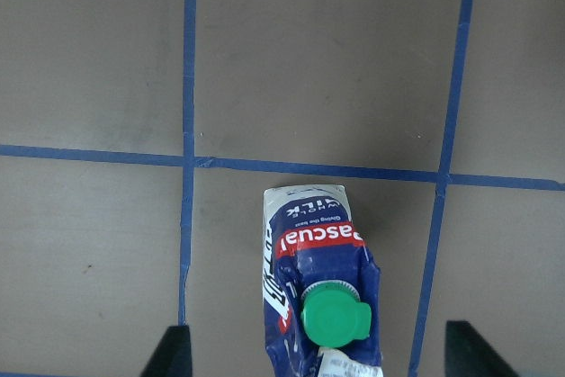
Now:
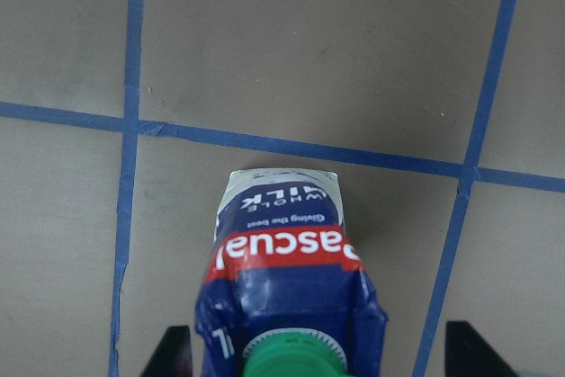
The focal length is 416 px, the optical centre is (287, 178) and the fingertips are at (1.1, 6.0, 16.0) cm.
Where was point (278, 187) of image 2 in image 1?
[308, 200]
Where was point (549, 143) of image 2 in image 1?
[501, 152]
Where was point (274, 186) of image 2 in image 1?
[306, 200]
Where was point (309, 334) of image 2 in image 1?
[337, 282]
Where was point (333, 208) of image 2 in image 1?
[344, 211]
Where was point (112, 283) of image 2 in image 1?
[179, 281]
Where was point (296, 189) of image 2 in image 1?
[320, 201]
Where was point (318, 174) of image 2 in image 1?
[331, 187]
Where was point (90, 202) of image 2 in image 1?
[160, 220]
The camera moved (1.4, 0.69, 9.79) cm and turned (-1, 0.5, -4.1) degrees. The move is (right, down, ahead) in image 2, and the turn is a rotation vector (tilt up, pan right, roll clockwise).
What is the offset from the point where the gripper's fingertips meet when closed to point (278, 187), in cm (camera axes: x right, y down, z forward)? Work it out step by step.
Match in image 1: (308, 200)
Lens distortion: small
Without the rotation = (308, 200) rotated by (1, -0.5, 4.1) degrees = (303, 194)
Parallax in x = 303 - 278 = 25 px
Pixels from centre = 303 - 287 = 16 px
Depth = (focal length · move right - pixels from centre · move ahead) / parallax = (416 · 1.4 - 16 · 9.79) / 25 = (582.4 - 156.64) / 25 = 425.76 / 25 = 17.0 cm
Right of the camera = (x - centre x) · depth / focal length = (278 - 287) · 17.0 / 416 = -0.4 cm
Down from the camera = (y - centre y) · depth / focal length = (187 - 178) · 17.0 / 416 = 0.4 cm
From the fingertips = (right, down, depth) - fingertips = (-0.4, 0.4, 17.0) - (1.1, 6.0, 16.0) = (-1.5, -5.6, 1.0) cm
Would the fingertips close on that exact spot? no
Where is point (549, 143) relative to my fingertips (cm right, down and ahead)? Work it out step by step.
Match in image 1: (501, 152)
Lens distortion: small
Without the rotation = (501, 152) rotated by (1, -0.5, 4.1) degrees = (498, 160)
Parallax in x = 498 - 549 = -51 px
Pixels from centre = 498 - 287 = 211 px
Depth = (focal length · move right - pixels from centre · move ahead) / parallax = (416 · 1.4 - 211 · 9.79) / (-51) = (582.4 - 2065.69) / (-51) = -1483.29 / (-51) = 29.1 cm
Right of the camera = (x - centre x) · depth / focal length = (549 - 287) · 29.1 / 416 = 18.3 cm
Down from the camera = (y - centre y) · depth / focal length = (143 - 178) · 29.1 / 416 = -2.4 cm
From the fingertips = (right, down, depth) - fingertips = (18.3, -2.4, 29.1) - (1.1, 6.0, 16.0) = (17.2, -8.4, 13.1) cm
Would the fingertips close on that exact spot? no
